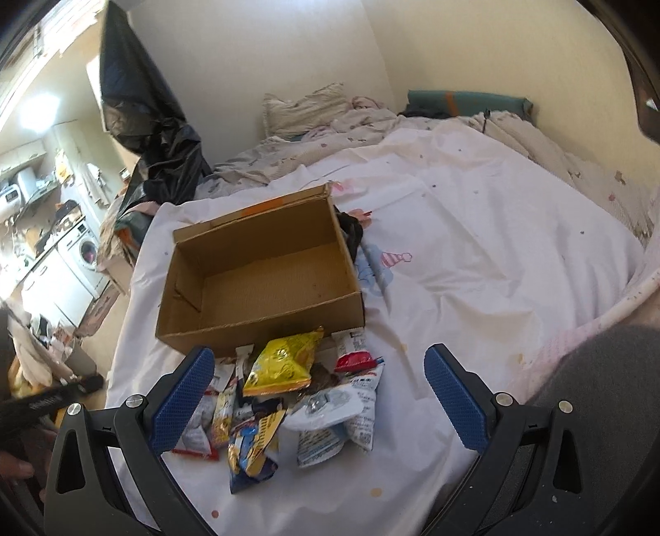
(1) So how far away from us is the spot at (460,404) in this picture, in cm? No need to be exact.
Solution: 7
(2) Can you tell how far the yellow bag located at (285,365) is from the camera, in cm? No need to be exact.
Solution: 25
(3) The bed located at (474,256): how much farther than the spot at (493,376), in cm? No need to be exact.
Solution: 13
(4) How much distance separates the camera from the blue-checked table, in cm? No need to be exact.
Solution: No blue-checked table visible.
